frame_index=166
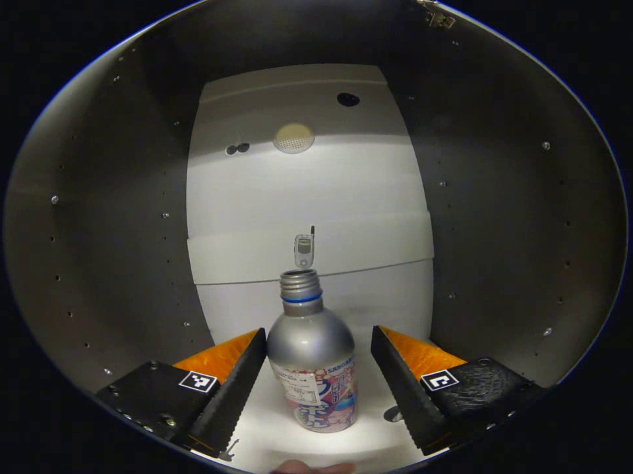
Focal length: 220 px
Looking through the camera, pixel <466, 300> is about 17.0 centimeters away.
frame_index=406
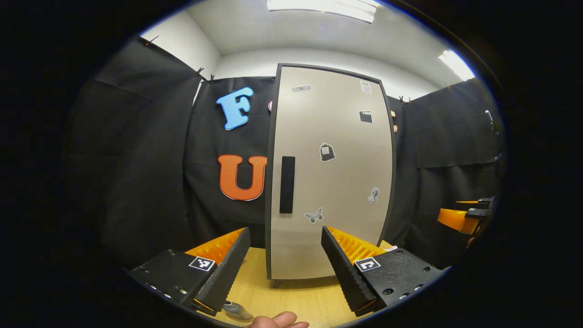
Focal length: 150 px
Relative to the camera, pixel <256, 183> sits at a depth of 77.2 centimeters.
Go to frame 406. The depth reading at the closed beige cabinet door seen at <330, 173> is 34.4 centimeters.
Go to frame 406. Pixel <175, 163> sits 66.6 centimeters from the camera.
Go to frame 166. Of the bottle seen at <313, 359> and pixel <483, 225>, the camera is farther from pixel <483, 225>.
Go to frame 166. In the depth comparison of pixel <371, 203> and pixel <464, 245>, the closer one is pixel <464, 245>.
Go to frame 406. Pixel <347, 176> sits 34.4 centimeters from the camera.
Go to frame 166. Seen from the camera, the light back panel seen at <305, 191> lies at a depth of 23.7 centimeters.
